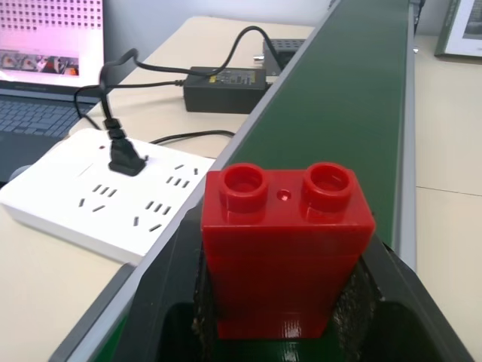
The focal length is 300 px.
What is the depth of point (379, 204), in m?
0.133
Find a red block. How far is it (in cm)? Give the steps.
Location: (287, 233)
Opposite edges: (205, 251), (364, 250)
Size in pixels = sqrt((364 - 205)^2 + (251 - 250)^2) = 159 px
Actual size: about 3.5 cm
Depth = focal length * actual size / size in pixels = 300 * 3.5 / 159 = 6.6 cm
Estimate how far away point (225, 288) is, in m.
0.071
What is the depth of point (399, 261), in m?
0.068
